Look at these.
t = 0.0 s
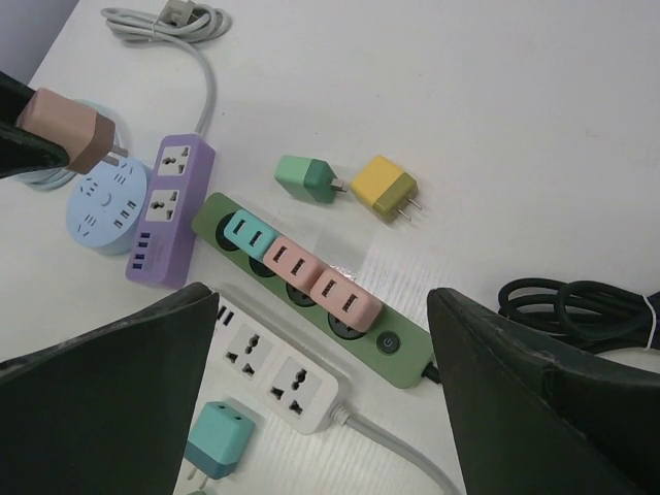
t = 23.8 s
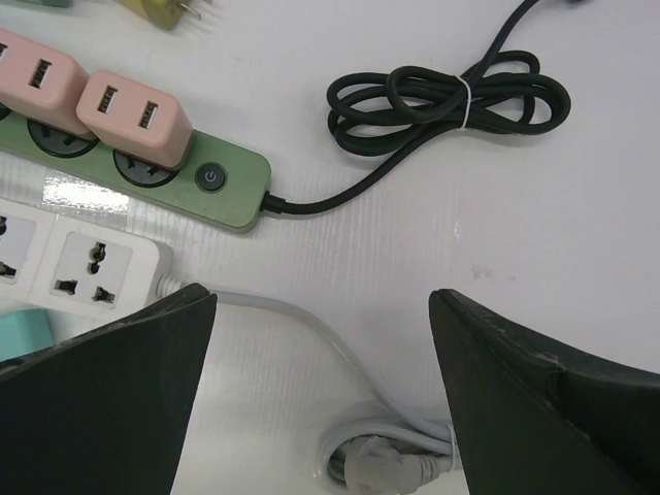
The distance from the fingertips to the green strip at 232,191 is 10.3 cm.
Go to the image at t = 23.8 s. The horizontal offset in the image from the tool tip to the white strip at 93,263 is 12.1 cm to the left.
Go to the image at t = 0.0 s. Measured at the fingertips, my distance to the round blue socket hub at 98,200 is 37.8 cm.
